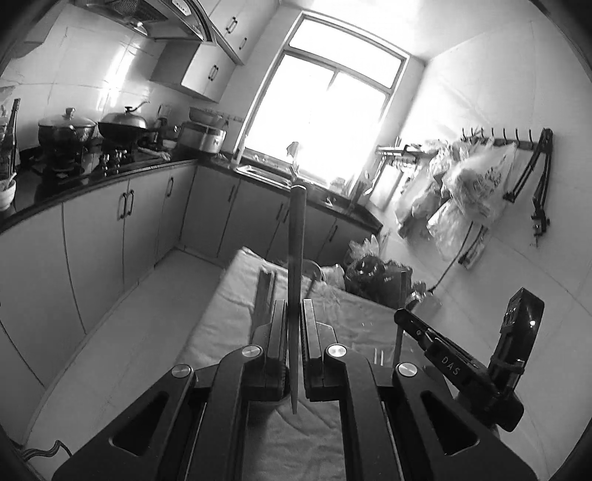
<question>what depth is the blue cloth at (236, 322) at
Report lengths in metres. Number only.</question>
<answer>0.45</answer>
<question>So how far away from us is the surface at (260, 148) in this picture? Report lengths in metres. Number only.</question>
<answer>2.05</answer>
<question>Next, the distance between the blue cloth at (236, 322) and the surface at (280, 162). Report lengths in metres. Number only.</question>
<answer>1.89</answer>
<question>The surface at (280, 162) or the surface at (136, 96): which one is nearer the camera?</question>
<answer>surface at (136, 96)</answer>
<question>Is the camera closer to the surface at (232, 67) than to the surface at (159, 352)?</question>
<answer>No.</answer>
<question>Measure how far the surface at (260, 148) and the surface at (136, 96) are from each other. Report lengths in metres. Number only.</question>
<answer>1.29</answer>
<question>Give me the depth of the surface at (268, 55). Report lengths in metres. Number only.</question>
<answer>1.56</answer>
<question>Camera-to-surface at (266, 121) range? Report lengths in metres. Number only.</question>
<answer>1.94</answer>
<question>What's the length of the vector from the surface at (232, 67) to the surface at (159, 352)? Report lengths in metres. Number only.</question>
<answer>2.29</answer>
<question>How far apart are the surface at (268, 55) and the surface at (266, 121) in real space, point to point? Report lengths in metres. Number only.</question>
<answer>0.71</answer>
